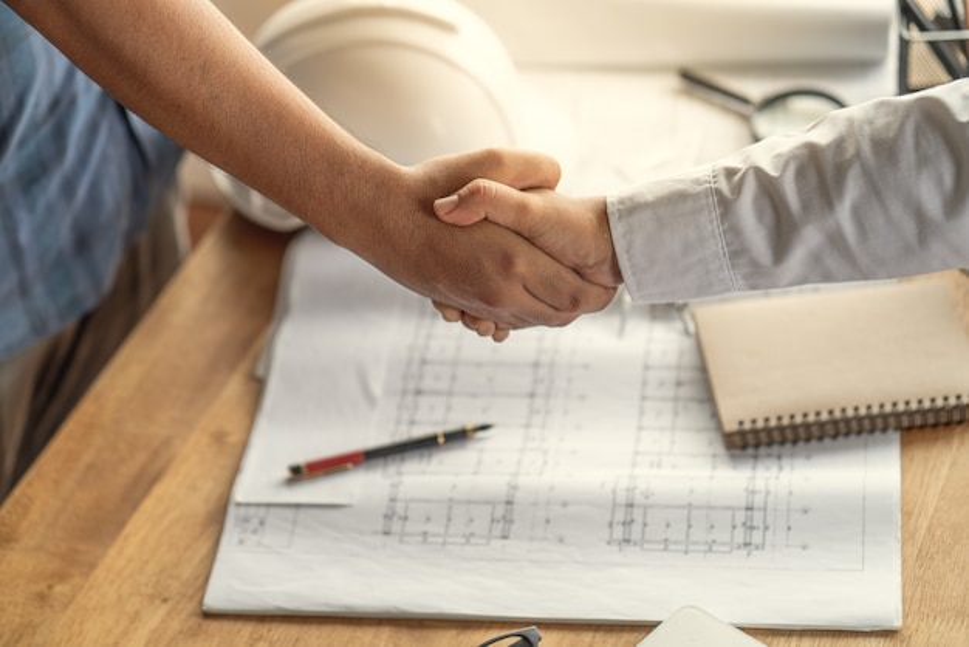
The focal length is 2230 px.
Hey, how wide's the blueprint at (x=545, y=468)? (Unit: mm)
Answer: 436 millimeters
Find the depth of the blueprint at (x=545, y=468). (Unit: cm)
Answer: 151.2 centimeters
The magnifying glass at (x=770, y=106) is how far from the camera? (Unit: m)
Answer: 1.731 meters
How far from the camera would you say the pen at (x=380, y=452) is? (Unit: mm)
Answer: 1537 millimeters
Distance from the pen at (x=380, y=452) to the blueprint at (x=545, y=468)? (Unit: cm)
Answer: 11.7 centimeters
